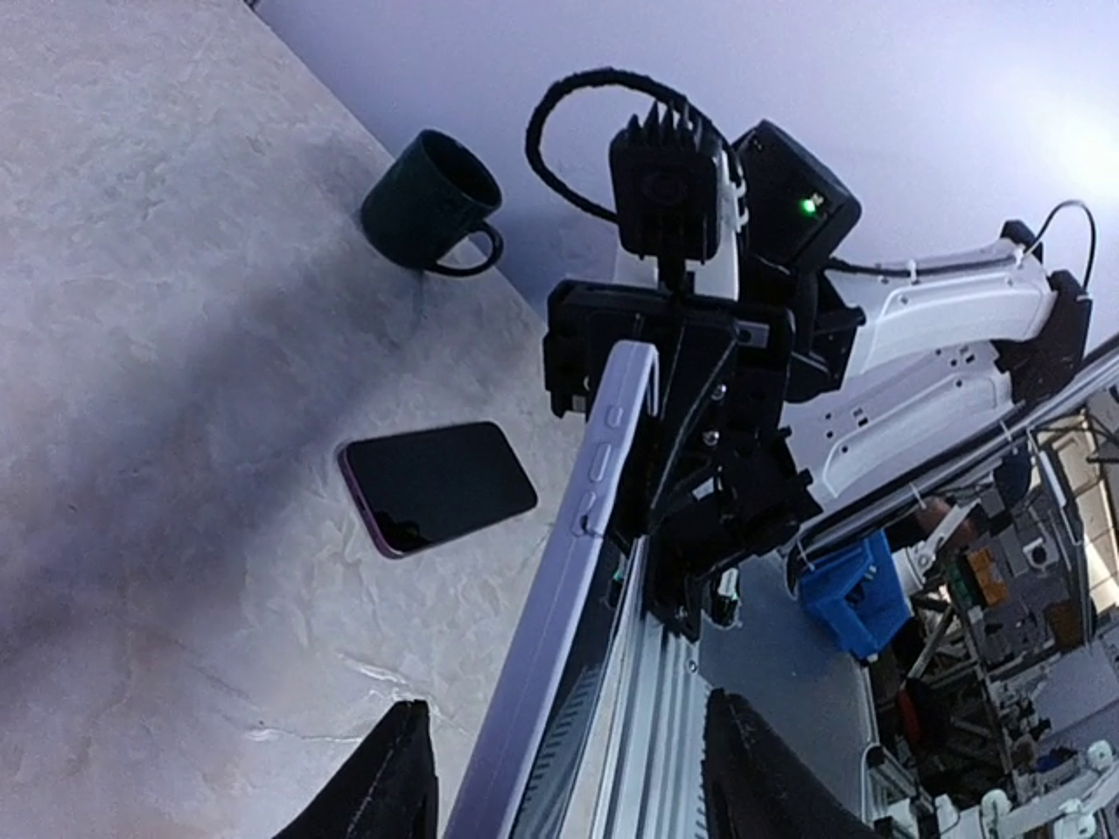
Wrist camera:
(1) I need the 3D location of the phone in the camera's coordinate frame (x right, y down, z forward). What is it in meters?
Solution: (-0.073, 0.040, 0.372)
(2) so where's the dark mug relative to the camera? x, y, z please, in meters, axes x right, y down, z forward.
Solution: (-0.100, -0.166, 0.439)
